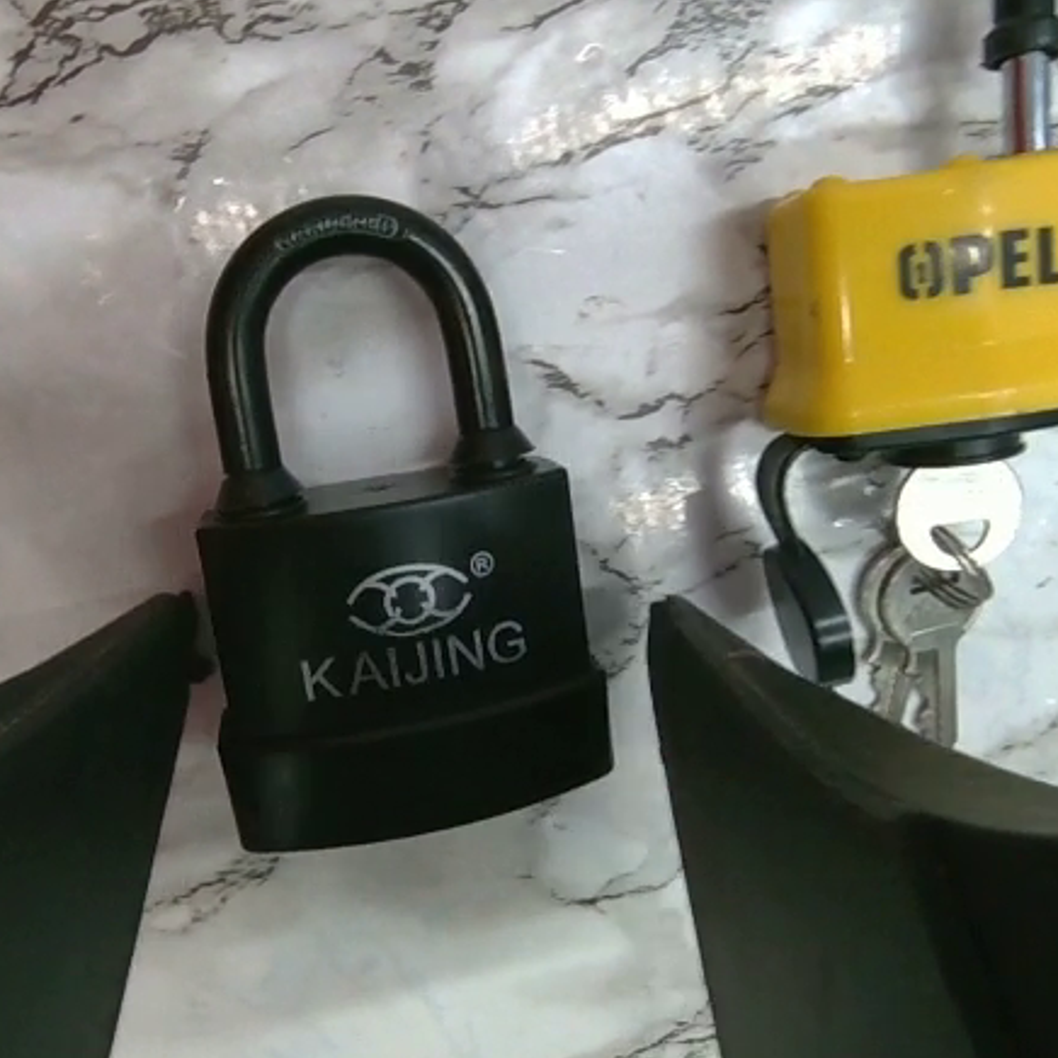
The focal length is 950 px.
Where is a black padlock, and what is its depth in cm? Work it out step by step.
Pixel: (401, 646)
Endpoints: (317, 199), (433, 829)
Size in the image = sqrt((433 - 317)**2 + (829 - 199)**2) = 641 px
True size ~ 8.8 cm
Depth = focal length * true size / size in the image = 950 * 8.8 / 641 = 13.0 cm
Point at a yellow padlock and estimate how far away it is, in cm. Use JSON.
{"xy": [954, 309], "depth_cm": 12.5}
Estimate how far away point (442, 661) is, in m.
0.13
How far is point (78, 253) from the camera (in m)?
0.14
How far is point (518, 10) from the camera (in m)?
0.14
